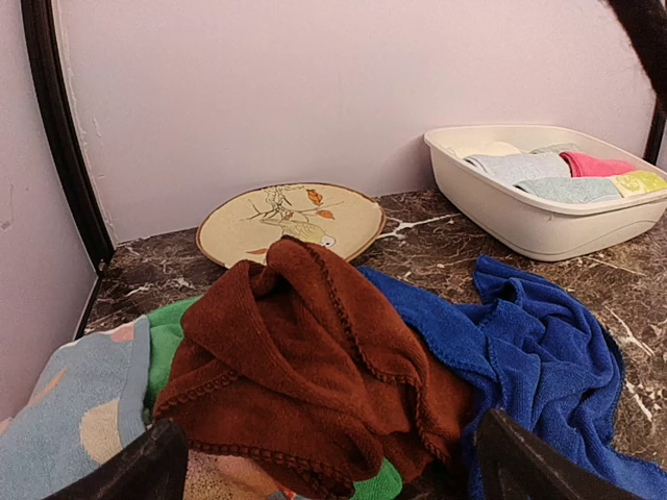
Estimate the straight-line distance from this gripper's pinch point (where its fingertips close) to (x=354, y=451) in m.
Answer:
0.05

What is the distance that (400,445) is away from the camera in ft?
0.54

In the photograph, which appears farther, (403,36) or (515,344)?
(403,36)

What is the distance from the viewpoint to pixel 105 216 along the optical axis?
0.43m

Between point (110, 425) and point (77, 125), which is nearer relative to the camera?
point (110, 425)

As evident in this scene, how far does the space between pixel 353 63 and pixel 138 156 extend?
0.990 feet

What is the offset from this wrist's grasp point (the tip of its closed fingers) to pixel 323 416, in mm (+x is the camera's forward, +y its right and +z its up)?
(43, -3, -13)

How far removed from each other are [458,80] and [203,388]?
50.8 cm

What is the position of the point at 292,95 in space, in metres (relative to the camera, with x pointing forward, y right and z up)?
(0.420, -0.041, 0.196)

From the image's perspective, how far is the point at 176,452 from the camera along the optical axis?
0.09 meters

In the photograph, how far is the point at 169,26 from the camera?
13.21 inches

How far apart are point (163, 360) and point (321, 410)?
0.13m

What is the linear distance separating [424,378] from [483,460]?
8.6cm

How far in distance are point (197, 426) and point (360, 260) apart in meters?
0.25

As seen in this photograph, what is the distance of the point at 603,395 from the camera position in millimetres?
165

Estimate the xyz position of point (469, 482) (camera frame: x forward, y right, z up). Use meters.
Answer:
(0.147, 0.075, -0.119)

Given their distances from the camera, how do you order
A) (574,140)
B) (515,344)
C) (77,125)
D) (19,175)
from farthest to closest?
(574,140)
(77,125)
(19,175)
(515,344)

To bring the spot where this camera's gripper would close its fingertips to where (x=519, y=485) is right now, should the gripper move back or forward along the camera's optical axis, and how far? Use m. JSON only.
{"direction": "back", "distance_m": 0.026}

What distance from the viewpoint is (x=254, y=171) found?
1.503ft

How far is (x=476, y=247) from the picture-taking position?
1.188 ft

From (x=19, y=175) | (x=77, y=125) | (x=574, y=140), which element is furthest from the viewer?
(x=574, y=140)

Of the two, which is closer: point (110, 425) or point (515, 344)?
point (110, 425)

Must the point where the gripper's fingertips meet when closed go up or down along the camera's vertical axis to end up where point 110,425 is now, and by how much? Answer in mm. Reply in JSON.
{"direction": "down", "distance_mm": 30}

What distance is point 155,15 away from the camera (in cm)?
32.3

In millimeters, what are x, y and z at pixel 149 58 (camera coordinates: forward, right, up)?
(349, -209, 229)

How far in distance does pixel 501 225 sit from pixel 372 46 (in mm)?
276

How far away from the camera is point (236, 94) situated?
1.317 feet
